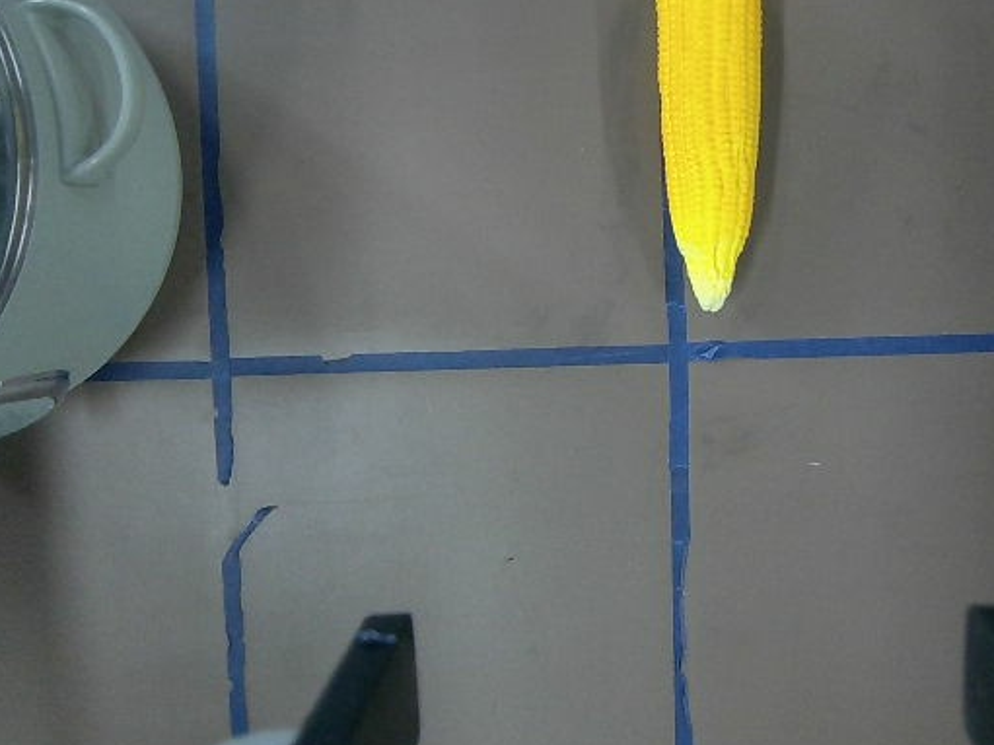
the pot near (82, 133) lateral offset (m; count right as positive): -0.23
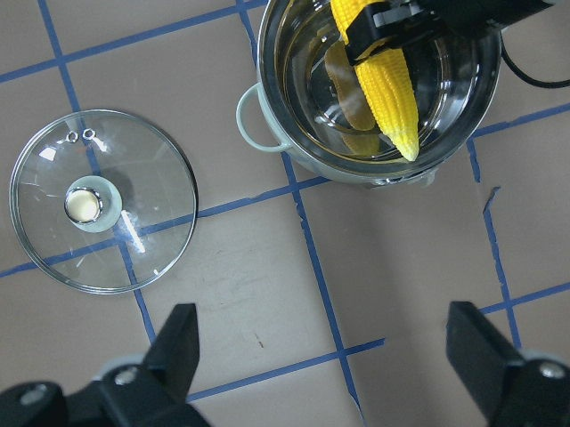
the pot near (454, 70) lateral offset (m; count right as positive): +0.16
